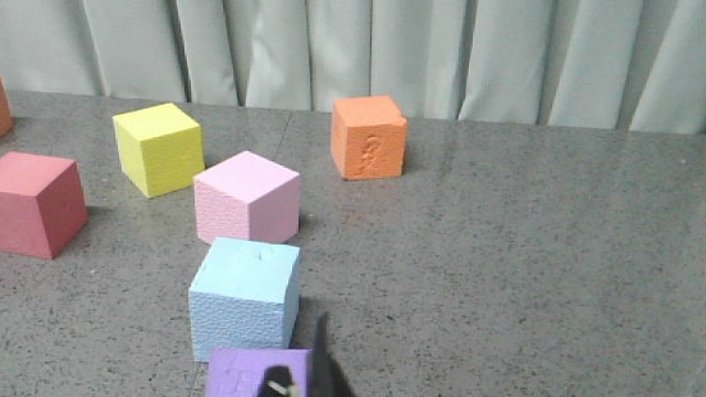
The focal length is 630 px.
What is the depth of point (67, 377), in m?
0.40
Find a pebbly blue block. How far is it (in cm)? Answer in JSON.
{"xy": [242, 295], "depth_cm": 38.3}
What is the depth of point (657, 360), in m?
0.42
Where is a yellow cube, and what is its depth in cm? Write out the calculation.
Pixel: (158, 137)
Endpoints: (152, 108), (171, 191)
Apparent span = sqrt((171 - 152)^2 + (191 - 108)^2) = 85 px
True span: about 8.1 cm
Depth = focal length * true span / apparent span = 630 * 8.1 / 85 = 60.0 cm
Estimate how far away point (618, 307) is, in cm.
46.7
